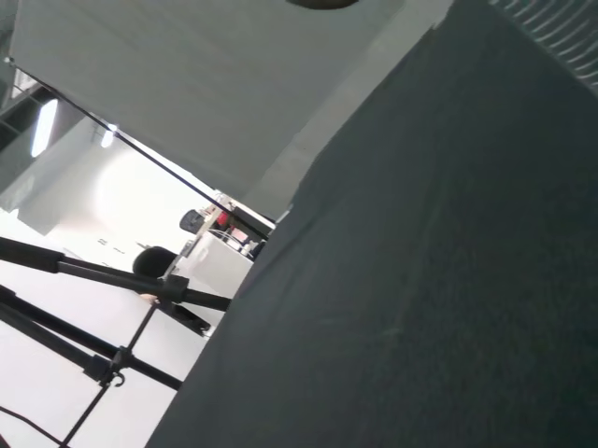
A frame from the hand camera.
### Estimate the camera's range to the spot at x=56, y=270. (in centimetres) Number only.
78.5

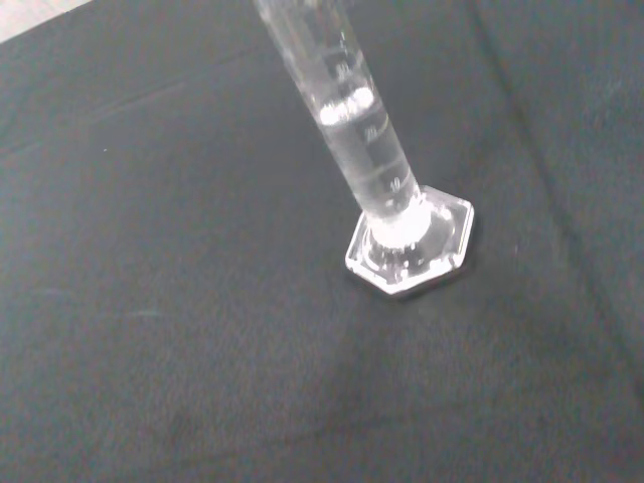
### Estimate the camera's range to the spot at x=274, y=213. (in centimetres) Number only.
34.4

